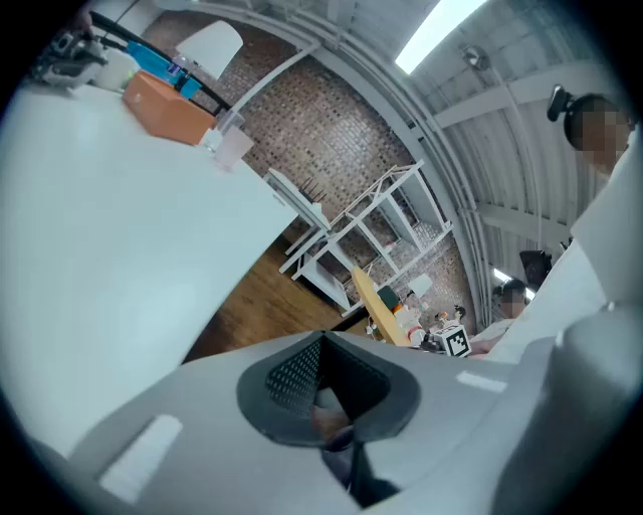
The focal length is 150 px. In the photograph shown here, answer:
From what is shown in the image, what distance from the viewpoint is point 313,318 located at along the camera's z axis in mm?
1594

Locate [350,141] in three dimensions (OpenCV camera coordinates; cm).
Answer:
(40.3, -162.5, 182.6)

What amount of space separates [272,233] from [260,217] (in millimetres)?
45

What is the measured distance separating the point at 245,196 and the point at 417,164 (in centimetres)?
187.8

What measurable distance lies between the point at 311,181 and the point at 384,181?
42.33 inches

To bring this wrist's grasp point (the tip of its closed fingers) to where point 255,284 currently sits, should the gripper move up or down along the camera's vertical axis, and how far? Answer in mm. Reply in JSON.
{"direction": "down", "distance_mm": 196}

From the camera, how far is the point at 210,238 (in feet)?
0.495

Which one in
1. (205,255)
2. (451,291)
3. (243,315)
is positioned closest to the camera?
(205,255)

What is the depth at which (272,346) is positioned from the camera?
7.6 cm

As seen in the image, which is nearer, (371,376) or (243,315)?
(371,376)

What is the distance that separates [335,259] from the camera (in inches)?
97.26

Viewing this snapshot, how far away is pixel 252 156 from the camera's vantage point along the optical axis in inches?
72.47

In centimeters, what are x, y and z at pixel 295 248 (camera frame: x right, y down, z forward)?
(-37.6, -11.1, 221.0)

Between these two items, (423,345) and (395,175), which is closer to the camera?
(423,345)

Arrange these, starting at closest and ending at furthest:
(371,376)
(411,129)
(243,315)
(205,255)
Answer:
(371,376) → (205,255) → (243,315) → (411,129)

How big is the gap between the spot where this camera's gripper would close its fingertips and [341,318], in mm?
2092

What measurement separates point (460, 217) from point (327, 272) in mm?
2737

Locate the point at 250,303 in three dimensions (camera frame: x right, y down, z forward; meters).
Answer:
(-0.562, 0.372, 1.117)

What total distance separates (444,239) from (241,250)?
3251mm

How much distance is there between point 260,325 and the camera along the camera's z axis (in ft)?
3.460

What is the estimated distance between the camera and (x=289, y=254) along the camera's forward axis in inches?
84.32

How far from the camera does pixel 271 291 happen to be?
1404 millimetres

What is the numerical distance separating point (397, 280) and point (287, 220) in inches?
106.95

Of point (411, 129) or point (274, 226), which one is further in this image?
point (411, 129)

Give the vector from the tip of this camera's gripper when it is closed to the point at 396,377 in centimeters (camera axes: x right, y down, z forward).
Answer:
(2.1, -0.6, -6.4)

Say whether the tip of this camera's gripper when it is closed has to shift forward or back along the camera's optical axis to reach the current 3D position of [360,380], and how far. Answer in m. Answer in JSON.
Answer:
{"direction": "back", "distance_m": 0.046}

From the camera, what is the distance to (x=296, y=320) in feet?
4.534
